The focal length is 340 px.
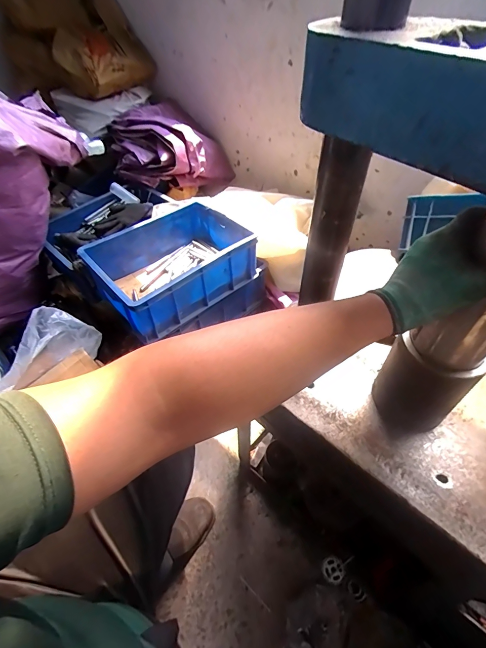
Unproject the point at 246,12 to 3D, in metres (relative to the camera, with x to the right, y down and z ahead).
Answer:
(0.011, -1.012, 1.103)

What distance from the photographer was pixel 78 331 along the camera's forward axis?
0.812 m

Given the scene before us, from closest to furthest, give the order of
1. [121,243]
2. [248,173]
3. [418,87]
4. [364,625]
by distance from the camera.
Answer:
1. [418,87]
2. [364,625]
3. [121,243]
4. [248,173]

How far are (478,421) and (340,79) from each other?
1.695 feet

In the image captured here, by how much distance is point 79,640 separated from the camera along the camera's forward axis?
0.995 ft

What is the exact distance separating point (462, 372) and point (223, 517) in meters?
0.666

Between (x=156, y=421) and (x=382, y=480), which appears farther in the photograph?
(x=382, y=480)

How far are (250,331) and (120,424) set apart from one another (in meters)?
0.130

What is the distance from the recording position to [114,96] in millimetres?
1256

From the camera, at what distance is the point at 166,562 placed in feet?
2.349

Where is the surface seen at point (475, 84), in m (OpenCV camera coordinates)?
(0.173, -0.179, 0.253)

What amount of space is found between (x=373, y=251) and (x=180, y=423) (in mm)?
667

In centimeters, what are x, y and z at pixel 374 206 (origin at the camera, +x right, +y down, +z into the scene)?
(41.1, -36.7, 105.9)

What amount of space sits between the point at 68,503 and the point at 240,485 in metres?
0.726

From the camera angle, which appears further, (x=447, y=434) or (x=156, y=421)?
(x=447, y=434)

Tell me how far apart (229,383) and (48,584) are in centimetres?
38.9

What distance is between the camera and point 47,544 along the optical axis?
0.439m

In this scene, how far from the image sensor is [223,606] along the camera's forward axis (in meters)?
0.725

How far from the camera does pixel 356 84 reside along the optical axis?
1.088 feet

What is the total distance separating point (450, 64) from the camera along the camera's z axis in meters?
0.263

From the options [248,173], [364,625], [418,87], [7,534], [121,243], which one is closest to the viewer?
[7,534]

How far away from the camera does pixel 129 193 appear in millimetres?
1138
